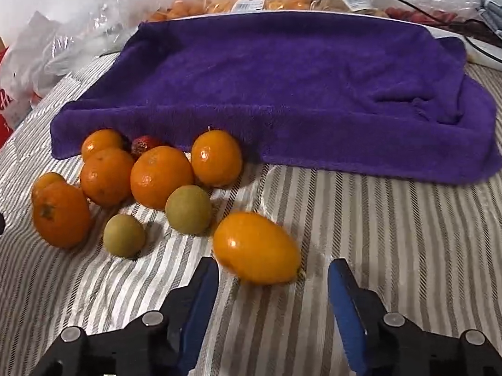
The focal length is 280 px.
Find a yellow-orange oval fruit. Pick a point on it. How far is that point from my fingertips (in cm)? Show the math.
Where the fingertips would meet: at (275, 270), depth ≈ 12.9 cm
Yellow-orange oval fruit: at (255, 248), depth ≈ 12.1 cm
Ahead = object depth − fingertip depth = 12.1 − 12.9 = -0.8 cm
Right of the fingertips ≈ -0.9 cm
Down from the fingertips ≈ -1.2 cm
Distance = √(ahead² + right² + down²) = √((-0.8)² + (-0.9)² + (-1.2)²) = 1.7 cm
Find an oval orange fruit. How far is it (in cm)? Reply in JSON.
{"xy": [163, 169], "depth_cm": 15.3}
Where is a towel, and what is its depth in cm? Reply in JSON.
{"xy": [314, 90], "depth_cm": 22.3}
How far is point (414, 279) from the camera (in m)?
0.13
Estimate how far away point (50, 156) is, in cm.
22.4
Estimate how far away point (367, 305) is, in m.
0.08
